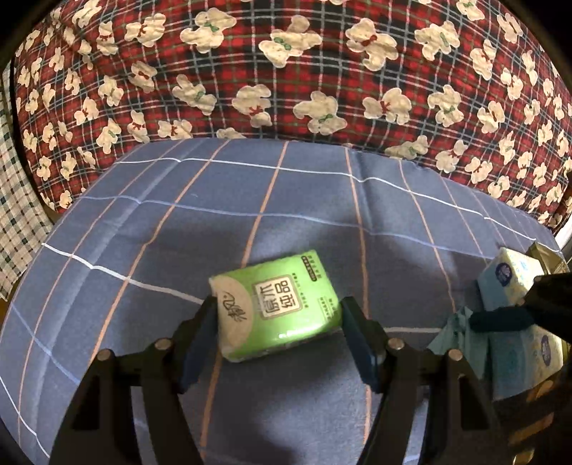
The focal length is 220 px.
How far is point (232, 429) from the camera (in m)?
0.084
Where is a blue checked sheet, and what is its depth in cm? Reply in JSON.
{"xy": [404, 239], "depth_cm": 18.4}
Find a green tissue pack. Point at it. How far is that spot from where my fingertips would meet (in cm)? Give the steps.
Where the fingertips would meet: pixel (279, 301), depth ≈ 13.1 cm
Green tissue pack: pixel (272, 306), depth ≈ 11.0 cm
Ahead = object depth - fingertip depth = 11.0 - 13.1 = -2.1 cm
Right of the fingertips ≈ -0.3 cm
Down from the fingertips ≈ -0.3 cm
Total distance = sqrt(ahead^2 + right^2 + down^2) = sqrt((-2.1)^2 + (-0.3)^2 + (-0.3)^2) = 2.1 cm
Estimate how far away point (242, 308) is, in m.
0.109
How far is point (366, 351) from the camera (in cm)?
7.5
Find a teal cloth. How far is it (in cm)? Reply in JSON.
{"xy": [457, 334], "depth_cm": 11.9}
